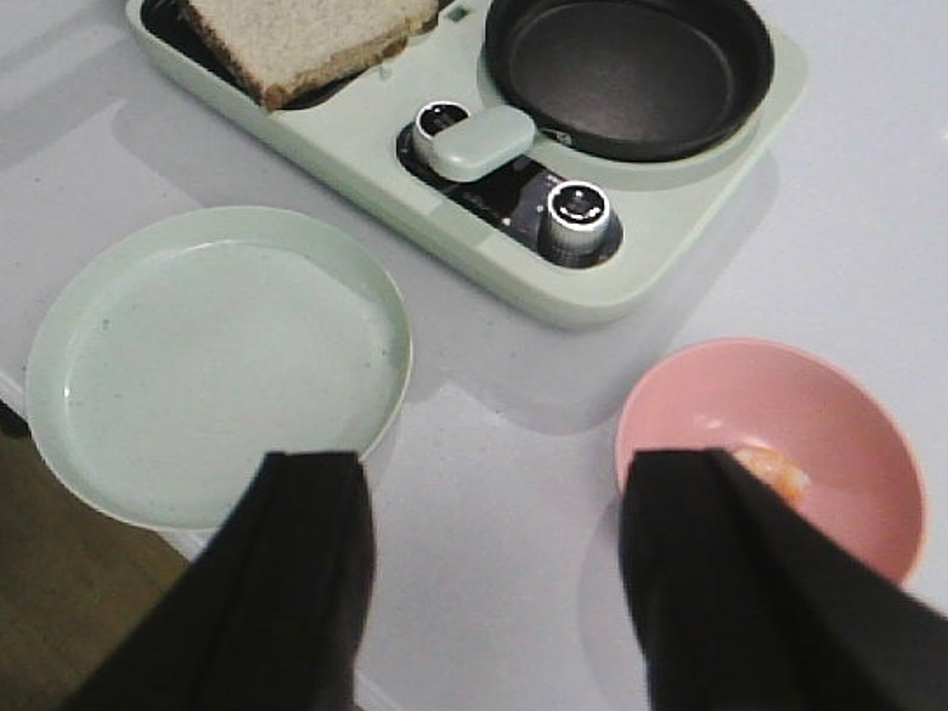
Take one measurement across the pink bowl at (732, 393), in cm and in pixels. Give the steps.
Physical size ≈ 12.9 cm
Edges: (633, 390), (923, 492)
Apparent size = √((923 - 633)² + (492 - 390)²) = 307 px
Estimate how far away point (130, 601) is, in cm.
110.8
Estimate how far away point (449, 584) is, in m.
0.397
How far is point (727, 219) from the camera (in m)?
0.528
